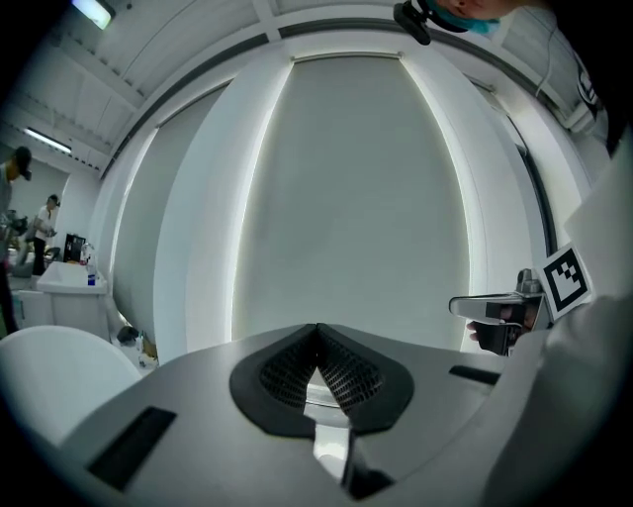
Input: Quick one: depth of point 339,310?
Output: 0.425 m.
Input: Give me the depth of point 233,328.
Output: 0.475 m.
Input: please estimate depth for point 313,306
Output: 0.439 m.
